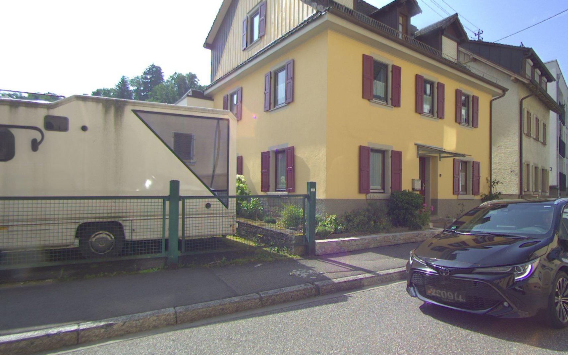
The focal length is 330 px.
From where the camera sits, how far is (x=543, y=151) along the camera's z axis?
68.6 feet

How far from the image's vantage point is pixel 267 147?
446 inches

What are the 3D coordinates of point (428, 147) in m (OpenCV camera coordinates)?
(4.88, -0.98, 10.82)

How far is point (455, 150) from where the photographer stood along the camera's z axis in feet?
42.2

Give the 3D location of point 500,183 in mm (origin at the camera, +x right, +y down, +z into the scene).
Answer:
(11308, 273, 16514)

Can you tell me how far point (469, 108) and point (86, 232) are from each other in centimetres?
1405

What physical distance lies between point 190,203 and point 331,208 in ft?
12.5

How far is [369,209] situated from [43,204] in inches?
306

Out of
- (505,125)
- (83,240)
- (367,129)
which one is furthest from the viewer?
(505,125)

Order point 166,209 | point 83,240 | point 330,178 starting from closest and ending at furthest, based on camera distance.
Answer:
point 166,209, point 83,240, point 330,178

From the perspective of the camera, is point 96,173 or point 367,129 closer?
point 96,173

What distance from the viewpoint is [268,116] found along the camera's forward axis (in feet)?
37.3

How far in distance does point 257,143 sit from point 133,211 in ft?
19.0

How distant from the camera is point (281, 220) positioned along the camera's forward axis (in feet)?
28.5

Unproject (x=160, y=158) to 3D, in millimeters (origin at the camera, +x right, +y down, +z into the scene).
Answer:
(-2589, -373, 7042)

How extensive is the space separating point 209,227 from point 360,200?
451cm

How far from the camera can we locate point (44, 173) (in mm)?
6270

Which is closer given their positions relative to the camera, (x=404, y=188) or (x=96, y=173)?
(x=96, y=173)

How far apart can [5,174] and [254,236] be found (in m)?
5.13

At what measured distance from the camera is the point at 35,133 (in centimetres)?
619

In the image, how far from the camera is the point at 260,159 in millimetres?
11574

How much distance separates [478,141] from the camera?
45.5 feet

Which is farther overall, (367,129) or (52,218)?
(367,129)
